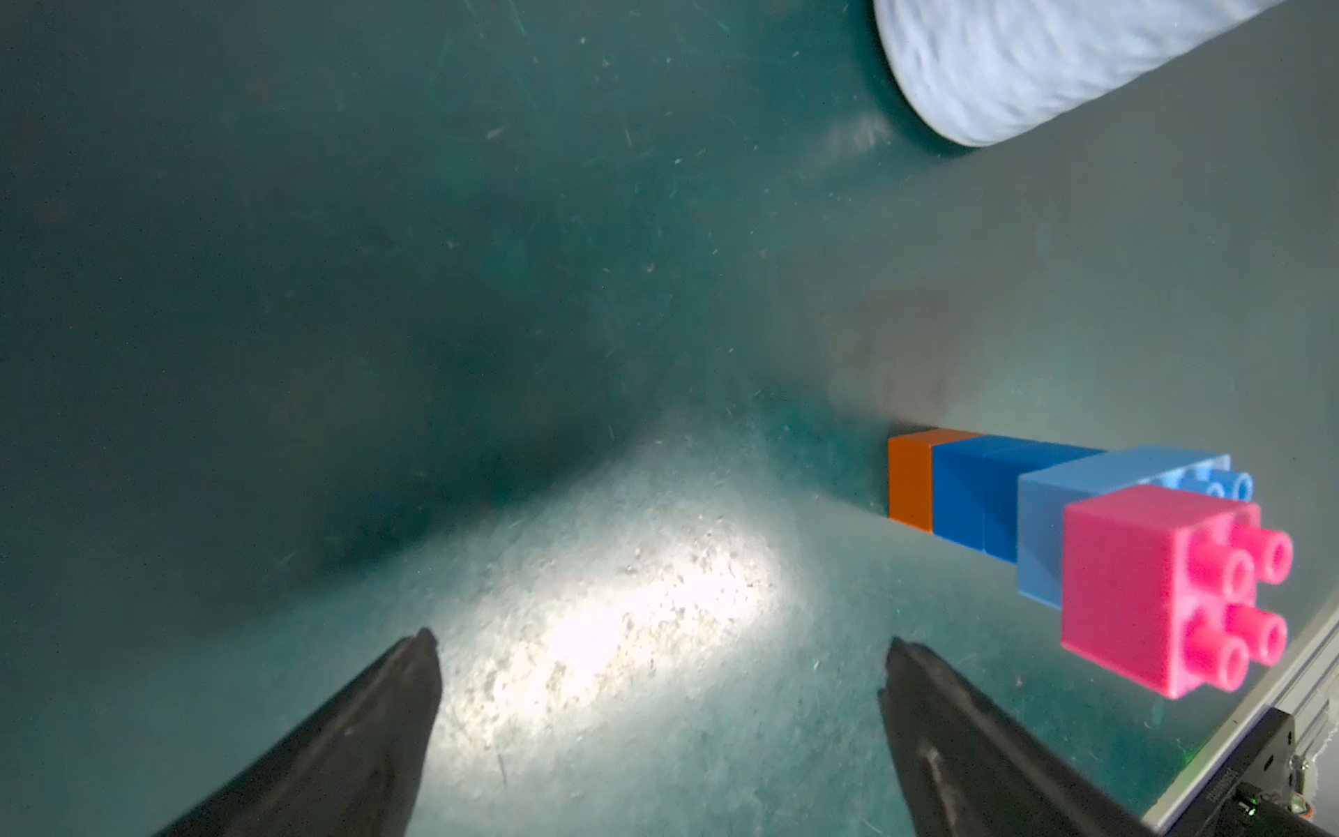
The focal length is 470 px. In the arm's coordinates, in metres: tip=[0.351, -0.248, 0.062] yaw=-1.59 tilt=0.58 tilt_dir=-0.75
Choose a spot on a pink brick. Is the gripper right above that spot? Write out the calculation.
Pink brick: at (1169, 556)
Spot straight below the gripper: (598, 578)
Offset right in the image ≈ 0.084 m
Offset up in the image ≈ 0.024 m
Image right, in the arm's axes = (cos(yaw), sin(yaw)) = (cos(-1.59), sin(-1.59)) = (-0.019, -1.000)
Image up, in the arm's axes = (-sin(yaw), cos(yaw)) = (1.000, -0.019)
Move = offset right × image right + offset up × image up = 0.084 × (-0.019, -1.000) + 0.024 × (1.000, -0.019) = (0.022, -0.084) m
Target = tip + move = (0.351, -0.248) + (0.022, -0.084) = (0.373, -0.332) m
Distance to move = √(0.022² + (-0.084)²) = 0.087 m
Lined up (within 0.02 m)? 0.087 ≥ 0.02, so no
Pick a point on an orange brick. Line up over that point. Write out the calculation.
Orange brick: at (909, 448)
Spot straight below the gripper: (598, 578)
Offset right in the image ≈ 0.114 m
Offset up in the image ≈ 0.031 m
Image right, in the arm's axes = (cos(yaw), sin(yaw)) = (cos(-1.59), sin(-1.59)) = (-0.019, -1.000)
Image up, in the arm's axes = (-sin(yaw), cos(yaw)) = (1.000, -0.019)
Move = offset right × image right + offset up × image up = 0.114 × (-0.019, -1.000) + 0.031 × (1.000, -0.019) = (0.029, -0.115) m
Target = tip + move = (0.351, -0.248) + (0.029, -0.115) = (0.380, -0.363) m
Distance to move = √(0.029² + (-0.115)²) = 0.119 m
Lined up before the move (within 0.02 m)? 0.119 ≥ 0.02, so no
